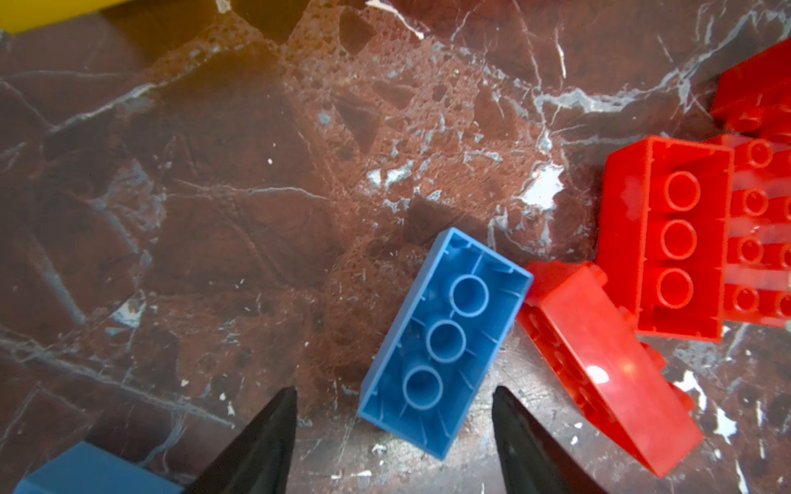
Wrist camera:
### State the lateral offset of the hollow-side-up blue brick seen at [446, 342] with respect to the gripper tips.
1.8 cm to the right, approximately.

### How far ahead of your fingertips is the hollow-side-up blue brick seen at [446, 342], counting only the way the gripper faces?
0.7 cm from the fingertips.

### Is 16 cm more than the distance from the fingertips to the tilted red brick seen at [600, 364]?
yes

